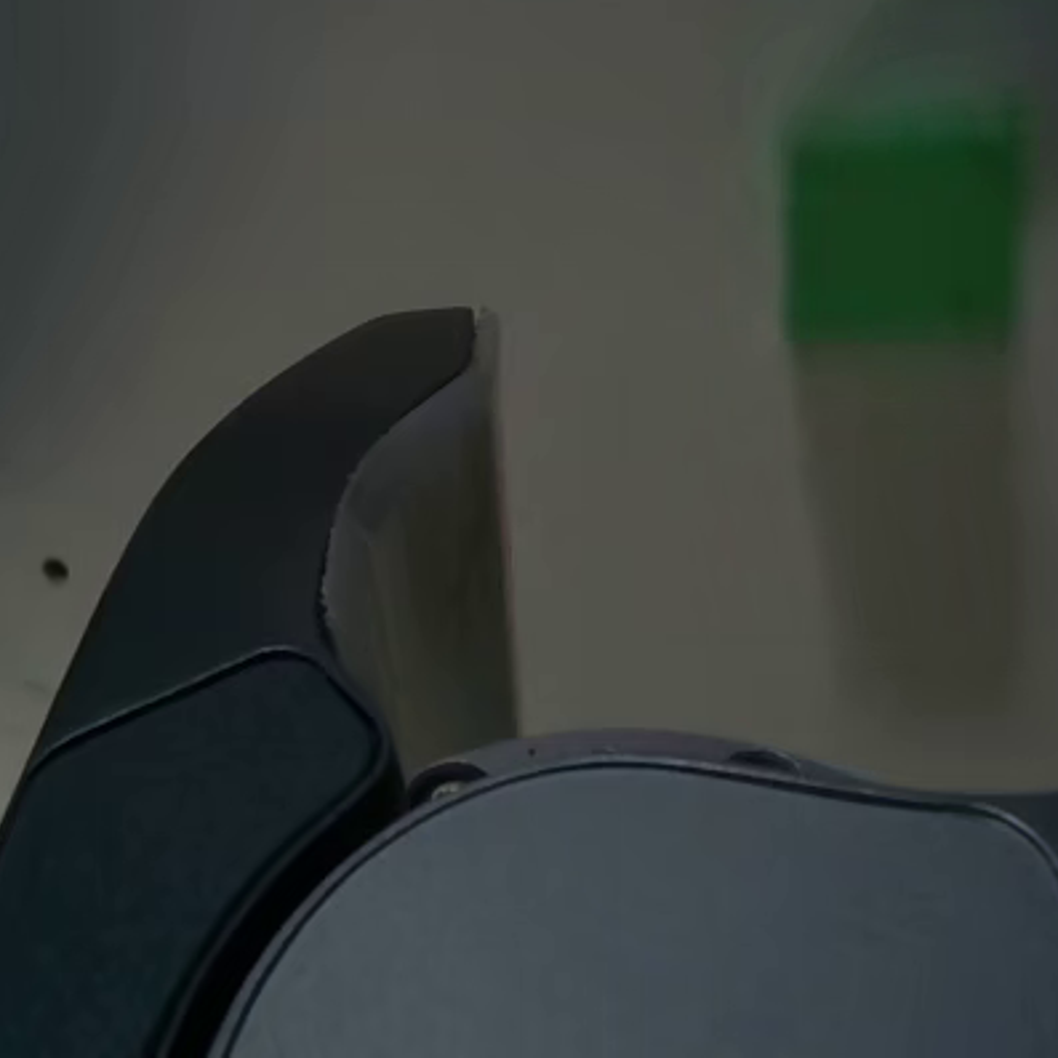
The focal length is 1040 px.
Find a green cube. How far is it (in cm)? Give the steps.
Position in the image: (907, 203)
Edges: (784, 226), (1019, 226)
Span in the image = 1019 - 784 = 235 px
Real span: about 4.7 cm
Depth = focal length * real span / span in the image = 1040 * 4.7 / 235 = 20.8 cm
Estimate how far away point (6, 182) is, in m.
0.267
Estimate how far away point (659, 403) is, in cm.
24.6
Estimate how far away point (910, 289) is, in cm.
22.3
